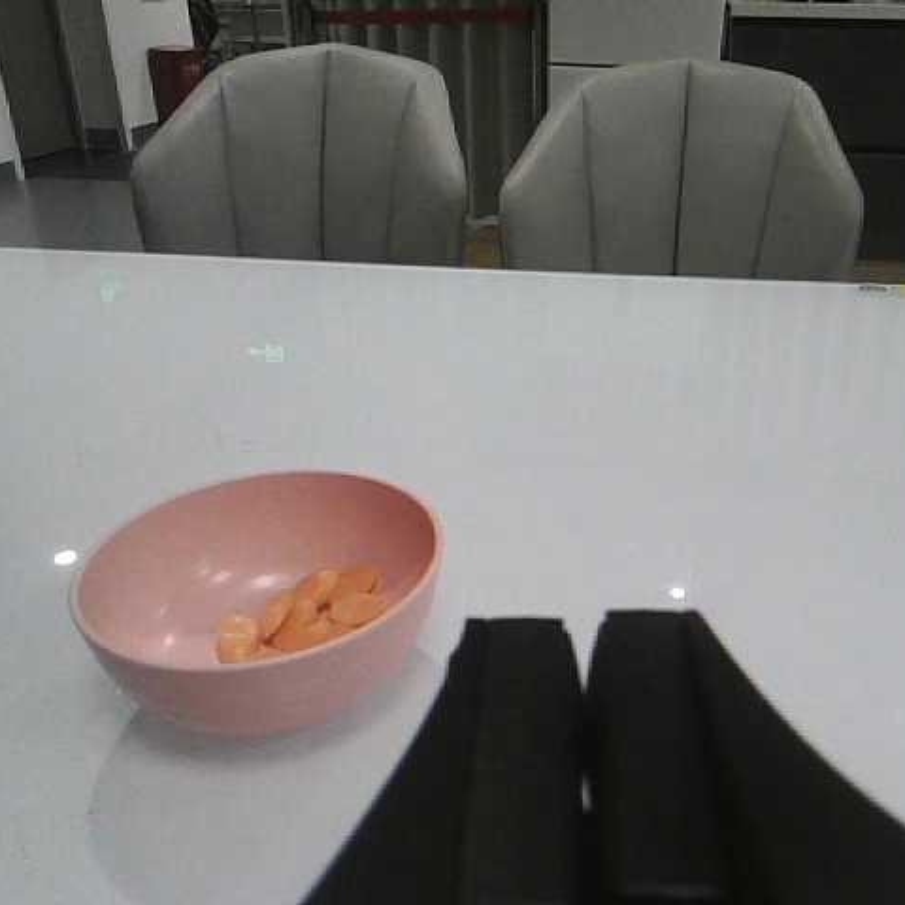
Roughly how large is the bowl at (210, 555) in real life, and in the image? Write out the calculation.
Actual size ≈ 12.4 cm
Opposite edges: (88, 644), (437, 563)
Apparent size = √((437 − 88)² + (644 − 563)²) = 358 px
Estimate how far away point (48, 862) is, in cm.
29.9
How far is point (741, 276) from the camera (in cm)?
129.6
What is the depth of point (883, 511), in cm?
50.6
